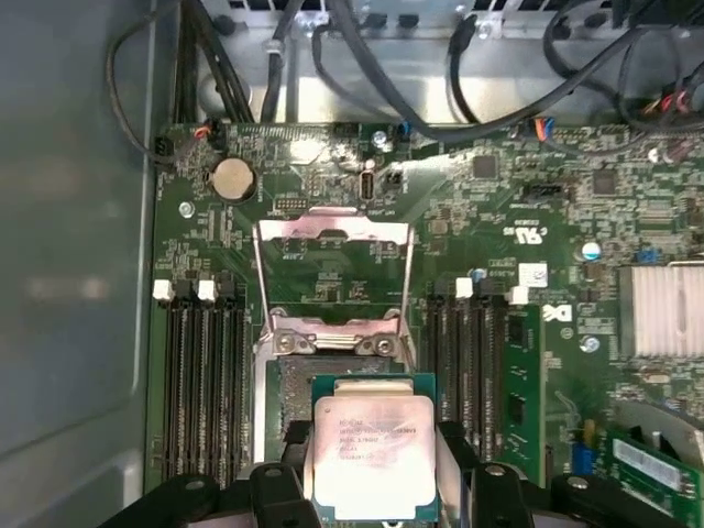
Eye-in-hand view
Operator: Which is closest to the camera between the point at (226, 300) and the point at (367, 458)?
Robot: The point at (367, 458), I think.
Operator: Give an estimate of the distance between the point at (22, 443) and the point at (367, 458).
Robot: About 111 mm, straight-line.
Operator: camera to the point at (182, 260) distance pls
Robot: 213 mm, roughly.
Operator: At what distance from the camera does the point at (607, 168) appear?
Robot: 211 mm from the camera.
Operator: Estimate how far from the lens the point at (22, 443) is.
Robot: 135 mm or so.
Operator: How far from the camera would you say the point at (435, 277) is?
Robot: About 209 mm.
Operator: For this image, is the point at (292, 207) less than 100 mm away from the camera? (yes/no)
Robot: No.
Operator: How far apart are the point at (226, 300) and the point at (292, 207) in real space, point to point?
Robot: That's roughly 55 mm.
